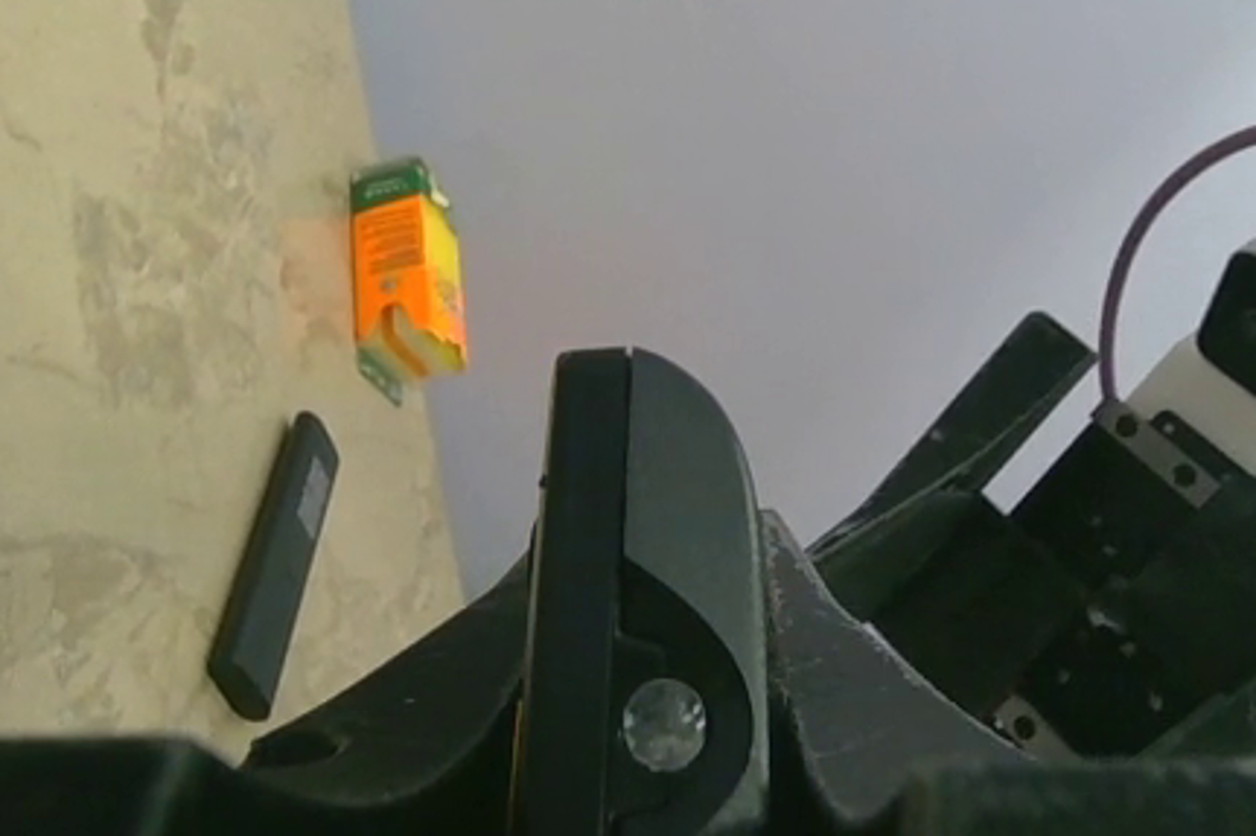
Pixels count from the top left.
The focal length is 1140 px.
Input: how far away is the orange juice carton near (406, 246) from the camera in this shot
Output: 0.693 metres
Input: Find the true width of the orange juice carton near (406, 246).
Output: 0.069 metres
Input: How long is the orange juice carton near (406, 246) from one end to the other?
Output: 0.138 metres
